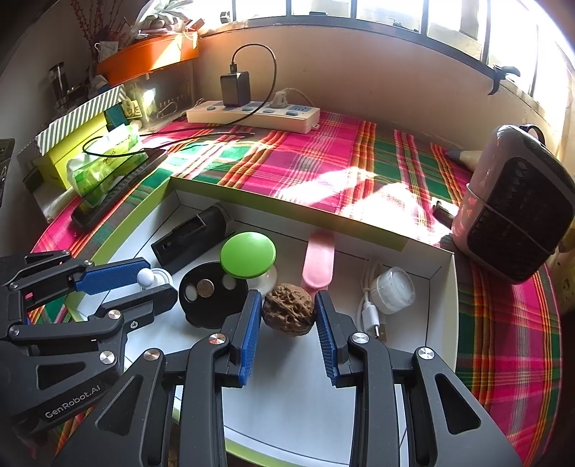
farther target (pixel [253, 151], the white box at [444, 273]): pixel [253, 151]
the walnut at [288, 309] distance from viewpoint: 105 mm
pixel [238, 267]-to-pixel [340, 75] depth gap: 224 mm
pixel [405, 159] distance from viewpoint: 276 mm
